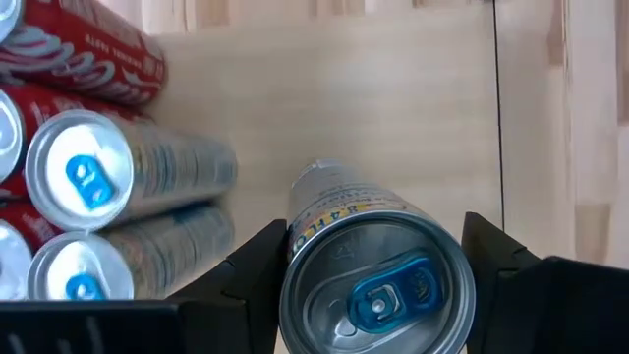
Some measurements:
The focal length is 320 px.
camera-to-canned beverage located at column 378, row 293 distance: 8 cm
